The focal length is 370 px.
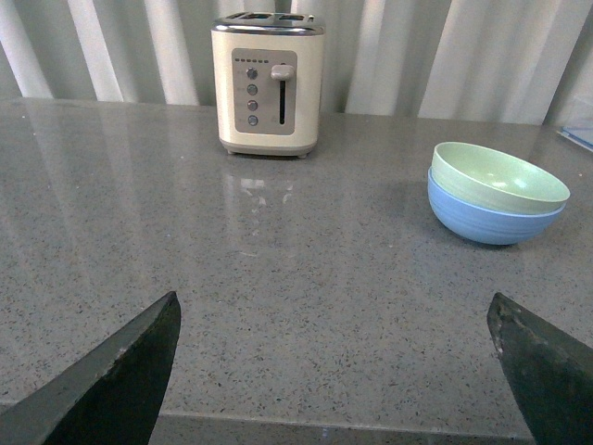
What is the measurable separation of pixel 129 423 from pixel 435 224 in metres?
0.392

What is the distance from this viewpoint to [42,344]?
0.858ft

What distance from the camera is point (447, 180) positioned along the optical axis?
1.179 feet

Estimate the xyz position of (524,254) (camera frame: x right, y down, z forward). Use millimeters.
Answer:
(233, 27, 374)

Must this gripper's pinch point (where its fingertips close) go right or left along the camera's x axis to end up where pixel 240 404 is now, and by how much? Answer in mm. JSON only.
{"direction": "left", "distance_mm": 43}

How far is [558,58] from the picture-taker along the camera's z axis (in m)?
0.716

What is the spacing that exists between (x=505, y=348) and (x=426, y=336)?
7.79 inches

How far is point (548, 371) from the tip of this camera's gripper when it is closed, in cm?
5.2

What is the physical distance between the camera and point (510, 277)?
1.123 ft

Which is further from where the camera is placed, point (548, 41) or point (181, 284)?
point (548, 41)

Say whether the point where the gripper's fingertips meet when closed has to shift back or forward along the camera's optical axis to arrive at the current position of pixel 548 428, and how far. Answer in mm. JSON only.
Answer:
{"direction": "back", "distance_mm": 21}

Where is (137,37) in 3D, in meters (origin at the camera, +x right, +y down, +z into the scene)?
(-0.322, -0.387, 0.744)

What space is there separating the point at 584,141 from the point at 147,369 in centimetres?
86.2

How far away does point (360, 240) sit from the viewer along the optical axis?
15.19 inches

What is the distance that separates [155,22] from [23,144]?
33.1 cm

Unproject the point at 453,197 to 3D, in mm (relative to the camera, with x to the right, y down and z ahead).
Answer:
(151, -29, 354)

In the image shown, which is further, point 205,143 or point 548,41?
point 548,41

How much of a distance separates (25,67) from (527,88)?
3.412 ft

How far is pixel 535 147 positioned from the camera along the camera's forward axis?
66.8 centimetres

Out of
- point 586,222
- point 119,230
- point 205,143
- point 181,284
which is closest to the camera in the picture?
point 181,284

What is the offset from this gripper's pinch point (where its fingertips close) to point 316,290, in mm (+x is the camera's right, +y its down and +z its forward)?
(9, 32, 217)

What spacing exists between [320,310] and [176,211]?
21.9 centimetres

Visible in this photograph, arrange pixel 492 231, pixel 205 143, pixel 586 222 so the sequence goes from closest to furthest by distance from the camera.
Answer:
pixel 492 231
pixel 586 222
pixel 205 143

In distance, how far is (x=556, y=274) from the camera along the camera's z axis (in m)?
0.348

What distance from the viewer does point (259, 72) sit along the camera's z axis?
0.477m

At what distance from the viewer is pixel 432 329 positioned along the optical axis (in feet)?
0.934
